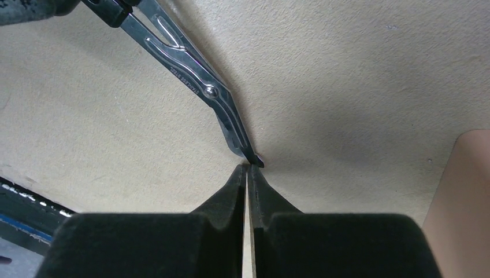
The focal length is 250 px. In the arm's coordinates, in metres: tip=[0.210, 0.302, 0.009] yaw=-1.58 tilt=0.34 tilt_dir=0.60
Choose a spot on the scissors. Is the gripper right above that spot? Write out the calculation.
Scissors: pixel (175, 53)
Going straight down, the gripper lands at: (247, 166)
Error right in the picture: about -0.029 m
Error up in the picture: about 0.069 m
Picture right, in the arm's axes = (cos(yaw), sin(yaw)) = (cos(-1.58), sin(-1.58)) = (-0.009, -1.000)
Picture up, in the arm's axes = (-sin(yaw), cos(yaw)) = (1.000, -0.009)
Move = error right * picture right + error up * picture up = -0.029 * (-0.009, -1.000) + 0.069 * (1.000, -0.009) = (0.069, 0.028) m
New position = tip + move = (0.210, 0.302) + (0.069, 0.028) = (0.279, 0.330) m
Length of the move = sqrt(0.069^2 + 0.028^2) = 0.074 m
Lined up (within 0.02 m)? 0.074 >= 0.02, so no
